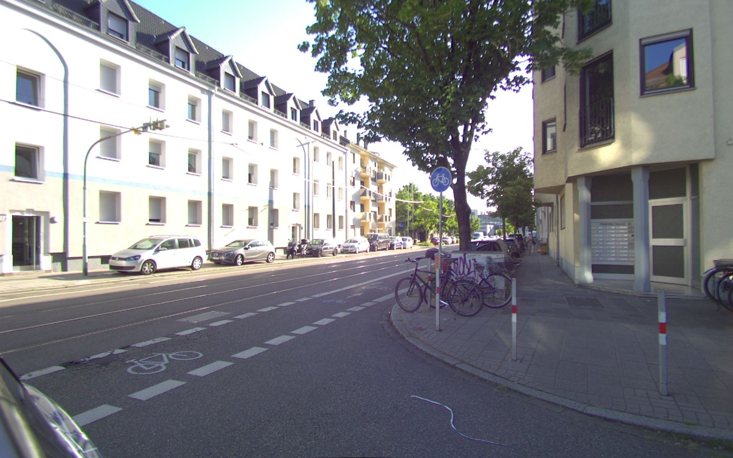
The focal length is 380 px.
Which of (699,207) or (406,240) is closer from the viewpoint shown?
(699,207)

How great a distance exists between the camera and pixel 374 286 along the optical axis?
1098 cm

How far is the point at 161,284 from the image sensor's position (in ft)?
39.2

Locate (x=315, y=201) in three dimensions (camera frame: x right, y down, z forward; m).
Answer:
(-4.30, -2.37, 35.93)

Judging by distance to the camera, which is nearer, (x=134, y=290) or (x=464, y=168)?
(x=464, y=168)

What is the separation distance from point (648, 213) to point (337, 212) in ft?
107

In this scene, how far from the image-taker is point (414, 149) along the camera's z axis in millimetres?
9334

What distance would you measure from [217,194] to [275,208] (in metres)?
6.45

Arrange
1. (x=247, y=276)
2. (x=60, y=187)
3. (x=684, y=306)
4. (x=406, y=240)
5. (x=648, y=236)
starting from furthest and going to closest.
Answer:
(x=406, y=240)
(x=60, y=187)
(x=247, y=276)
(x=648, y=236)
(x=684, y=306)

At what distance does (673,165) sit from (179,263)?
737 inches

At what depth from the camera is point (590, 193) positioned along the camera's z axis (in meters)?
9.99

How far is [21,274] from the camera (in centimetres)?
1503

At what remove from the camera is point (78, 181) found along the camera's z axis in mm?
17215

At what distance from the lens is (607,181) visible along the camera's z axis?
10.9m

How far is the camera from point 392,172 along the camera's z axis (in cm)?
5677

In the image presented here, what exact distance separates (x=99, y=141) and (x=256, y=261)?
990 cm

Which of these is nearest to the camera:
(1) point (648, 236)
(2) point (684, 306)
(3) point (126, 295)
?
(2) point (684, 306)

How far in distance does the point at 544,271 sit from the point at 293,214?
23.1 meters

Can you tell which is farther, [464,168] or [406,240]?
[406,240]

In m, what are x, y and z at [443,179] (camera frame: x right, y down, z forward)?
(1.96, -1.11, 8.97)

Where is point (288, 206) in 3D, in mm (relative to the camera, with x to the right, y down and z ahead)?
(-6101, -1759, 32124)

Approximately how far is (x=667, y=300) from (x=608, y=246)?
3.78 m

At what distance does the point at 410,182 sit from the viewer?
7050cm
